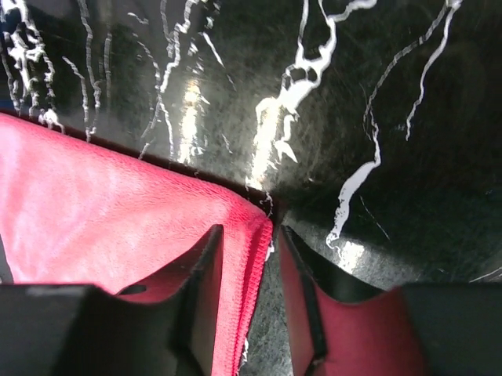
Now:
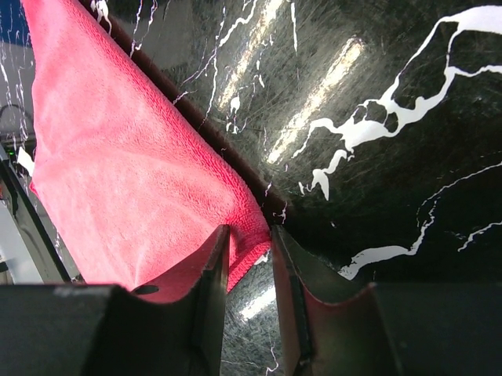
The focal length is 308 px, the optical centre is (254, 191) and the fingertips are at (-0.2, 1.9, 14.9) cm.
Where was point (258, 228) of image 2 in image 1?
[255, 213]
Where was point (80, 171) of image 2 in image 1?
[69, 278]
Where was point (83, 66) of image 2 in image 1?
[46, 172]
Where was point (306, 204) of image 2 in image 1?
[282, 176]
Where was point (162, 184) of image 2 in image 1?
[154, 234]
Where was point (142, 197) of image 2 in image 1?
[139, 262]
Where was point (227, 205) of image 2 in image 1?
[220, 211]
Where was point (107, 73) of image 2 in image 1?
[71, 164]
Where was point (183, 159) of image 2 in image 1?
[165, 195]
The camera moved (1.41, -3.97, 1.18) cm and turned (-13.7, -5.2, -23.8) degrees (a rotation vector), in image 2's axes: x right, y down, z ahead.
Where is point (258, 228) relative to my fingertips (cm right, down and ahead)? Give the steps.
Match in image 1: (255, 213)
Lens distortion: small
With the camera's turn undone = (255, 213) rotated by (13.7, 5.2, 23.8) degrees = (289, 145)
Shift in y = 145 - 228 = -83 px
Pixels from centre = 145 - 191 = -46 px
Depth = (focal length × move down - pixels from centre × move ahead) / shift = (308 × (-3.97) - (-46) × 1.18) / (-83) = (-1222.76 - (-54.28)) / (-83) = -1168.48 / (-83) = 14.1 cm
Right of the camera = (x - centre x) × depth / focal length = (258 - 254) × 14.1 / 308 = 0.2 cm
Down from the camera = (y - centre y) × depth / focal length = (228 - 191) × 14.1 / 308 = 1.7 cm
From the fingertips = (right, down, depth) - fingertips = (0.2, 1.7, 14.1) - (-0.2, 1.9, 14.9) = (0.4, -0.2, -0.8) cm
Between the fingers? yes
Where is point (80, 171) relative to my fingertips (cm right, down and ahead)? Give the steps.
Match in image 1: (69, 278)
Lens distortion: small
With the camera's turn undone = (69, 278) rotated by (13.7, 5.2, 23.8) degrees = (103, 131)
Shift in y = 131 - 171 = -40 px
Pixels from centre = 131 - 191 = -60 px
Depth = (focal length × move down - pixels from centre × move ahead) / shift = (308 × (-3.97) - (-60) × 1.18) / (-40) = (-1222.76 - (-70.8)) / (-40) = -1151.96 / (-40) = 28.8 cm
Right of the camera = (x - centre x) × depth / focal length = (80 - 254) × 28.8 / 308 = -16.3 cm
Down from the camera = (y - centre y) × depth / focal length = (171 - 191) × 28.8 / 308 = -1.9 cm
From the fingertips = (right, down, depth) - fingertips = (-16.3, -1.9, 28.8) - (-0.2, 1.9, 14.9) = (-16.1, -3.8, 13.9) cm
Between the fingers? no
